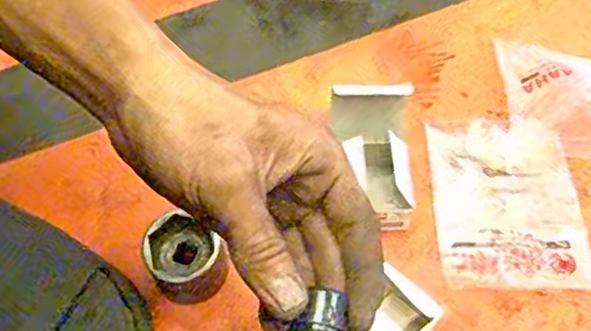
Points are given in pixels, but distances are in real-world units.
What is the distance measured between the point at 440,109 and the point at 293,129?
287 mm

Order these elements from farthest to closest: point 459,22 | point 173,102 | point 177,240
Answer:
point 459,22, point 177,240, point 173,102

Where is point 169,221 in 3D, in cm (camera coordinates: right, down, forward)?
(-8.7, 3.9, 42.4)

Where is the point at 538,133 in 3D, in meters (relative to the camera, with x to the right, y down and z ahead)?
(0.193, -0.026, 0.495)

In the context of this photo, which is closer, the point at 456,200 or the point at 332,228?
the point at 332,228

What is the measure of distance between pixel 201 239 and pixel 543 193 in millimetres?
258

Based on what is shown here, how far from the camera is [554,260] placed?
44.2cm

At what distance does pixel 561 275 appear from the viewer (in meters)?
0.43

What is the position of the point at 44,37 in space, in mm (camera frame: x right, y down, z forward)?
(-111, -57, 270)

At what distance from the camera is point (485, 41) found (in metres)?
0.55

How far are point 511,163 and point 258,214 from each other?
307 millimetres

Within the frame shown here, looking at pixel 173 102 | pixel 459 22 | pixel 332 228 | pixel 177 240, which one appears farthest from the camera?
pixel 459 22

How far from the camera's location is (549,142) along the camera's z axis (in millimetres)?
489

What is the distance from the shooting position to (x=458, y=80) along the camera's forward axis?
1.734 ft

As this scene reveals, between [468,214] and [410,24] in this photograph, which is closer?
[468,214]

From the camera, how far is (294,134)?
25.7cm

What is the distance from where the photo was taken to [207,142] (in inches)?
9.24

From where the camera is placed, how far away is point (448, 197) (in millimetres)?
471

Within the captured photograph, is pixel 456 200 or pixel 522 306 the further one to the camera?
pixel 456 200

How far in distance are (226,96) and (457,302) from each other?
0.26 m

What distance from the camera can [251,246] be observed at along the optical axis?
238mm

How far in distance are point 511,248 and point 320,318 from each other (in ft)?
0.84

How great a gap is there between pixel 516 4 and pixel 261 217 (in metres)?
0.43
